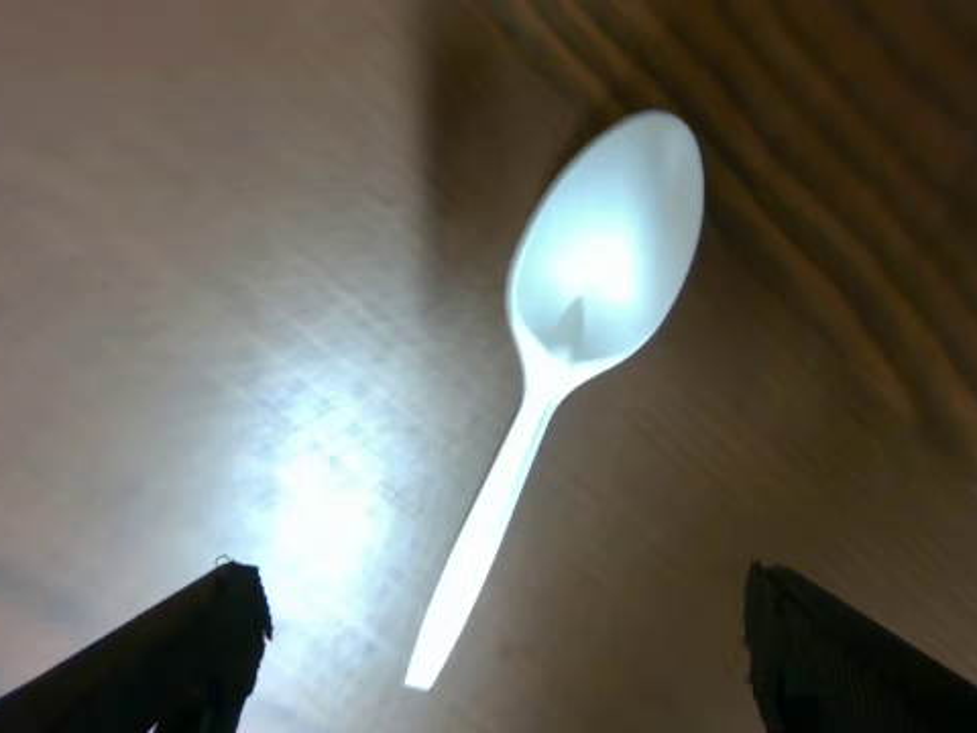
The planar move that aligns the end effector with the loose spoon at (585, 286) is 2.1 cm to the right and 2.1 cm up.
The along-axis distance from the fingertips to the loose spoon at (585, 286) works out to 7.8 cm.
